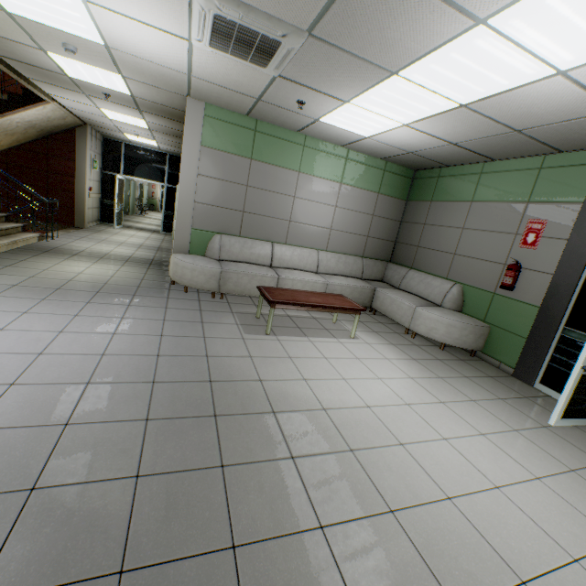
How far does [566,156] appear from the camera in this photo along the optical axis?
164 inches

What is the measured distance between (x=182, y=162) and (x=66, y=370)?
4.03 meters

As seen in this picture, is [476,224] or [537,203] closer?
[537,203]

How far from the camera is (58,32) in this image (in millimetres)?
3627

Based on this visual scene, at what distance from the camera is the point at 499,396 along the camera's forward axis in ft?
12.2

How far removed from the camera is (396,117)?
13.5 feet

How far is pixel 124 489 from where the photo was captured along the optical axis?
5.45 ft

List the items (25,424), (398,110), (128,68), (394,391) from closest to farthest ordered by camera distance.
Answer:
(25,424) < (394,391) < (398,110) < (128,68)

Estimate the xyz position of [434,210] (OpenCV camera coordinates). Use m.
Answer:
(3.02, -1.77, 6.26)

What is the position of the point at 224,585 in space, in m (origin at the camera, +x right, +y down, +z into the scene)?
(-0.31, 1.33, 1.33)

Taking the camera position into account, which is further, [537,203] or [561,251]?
[537,203]

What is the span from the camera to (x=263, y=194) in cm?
589

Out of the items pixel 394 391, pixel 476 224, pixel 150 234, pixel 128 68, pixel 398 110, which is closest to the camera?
pixel 394 391

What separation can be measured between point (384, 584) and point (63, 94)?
9400mm

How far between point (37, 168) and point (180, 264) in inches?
315

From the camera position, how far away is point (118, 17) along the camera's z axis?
3045 millimetres

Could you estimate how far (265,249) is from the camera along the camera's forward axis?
602 centimetres

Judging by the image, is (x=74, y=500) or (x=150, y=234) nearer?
(x=74, y=500)

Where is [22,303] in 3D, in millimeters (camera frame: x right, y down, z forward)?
(-3371, 131, 3650)

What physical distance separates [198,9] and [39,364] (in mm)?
3427

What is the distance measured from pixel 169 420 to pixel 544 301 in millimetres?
5039

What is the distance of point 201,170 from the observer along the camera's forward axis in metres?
5.41

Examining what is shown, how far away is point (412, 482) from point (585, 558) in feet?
3.36
